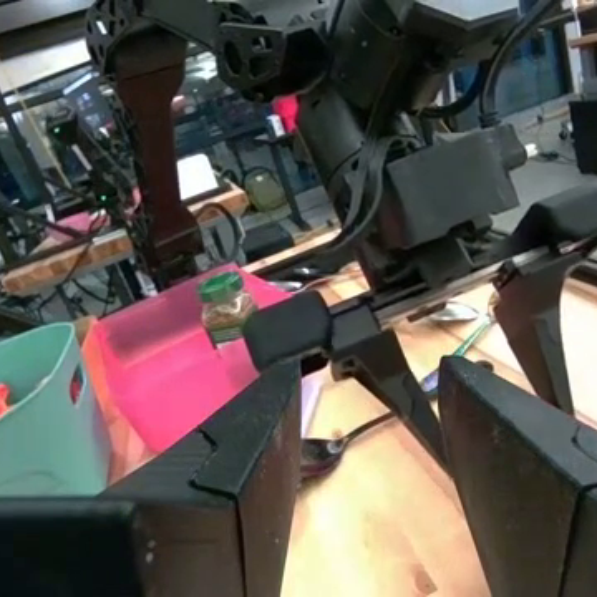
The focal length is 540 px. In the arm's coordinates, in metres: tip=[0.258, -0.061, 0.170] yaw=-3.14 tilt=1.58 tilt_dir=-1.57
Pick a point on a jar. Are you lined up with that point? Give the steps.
Jar: pixel (229, 305)
Spot straight below the gripper: below the image
Gap right in the image ≈ -0.146 m
Gap up in the image ≈ 0.394 m
Image right, in the arm's axes = (cos(yaw), sin(yaw)) = (cos(-3.14), sin(-3.14)) = (-1.000, -0.002)
Image up, in the arm's axes = (-sin(yaw), cos(yaw)) = (0.002, -1.000)
Move = gap right × image right + gap up × image up = -0.146 × (-1.000, -0.002) + 0.394 × (0.002, -1.000) = (0.147, -0.394) m
Goal = tip + move = (0.258, -0.061) + (0.147, -0.394) = (0.405, -0.455) m
Distance to move = √(0.147² + (-0.394)²) = 0.421 m
Lined up (within 0.02 m)? 0.421 ≥ 0.02, so no
